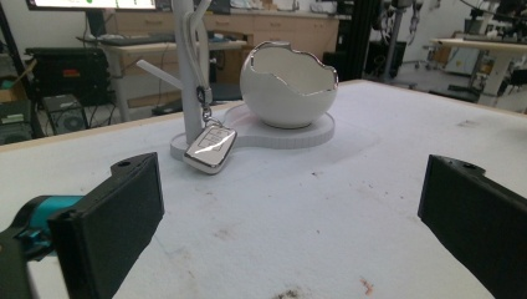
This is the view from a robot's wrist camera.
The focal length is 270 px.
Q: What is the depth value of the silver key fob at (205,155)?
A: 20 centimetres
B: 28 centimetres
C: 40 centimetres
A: B
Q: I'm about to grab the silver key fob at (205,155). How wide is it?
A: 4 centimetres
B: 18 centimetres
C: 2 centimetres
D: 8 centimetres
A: A
